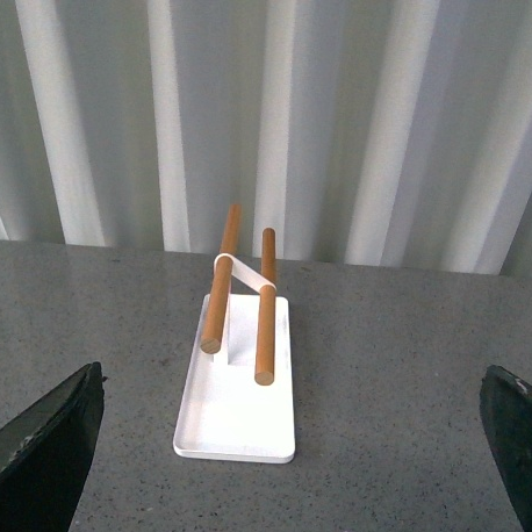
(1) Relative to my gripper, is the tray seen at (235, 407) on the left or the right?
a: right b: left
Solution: b
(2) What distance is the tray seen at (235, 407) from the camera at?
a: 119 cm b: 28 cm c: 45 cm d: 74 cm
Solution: c
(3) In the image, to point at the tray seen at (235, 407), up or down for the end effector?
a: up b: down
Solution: b
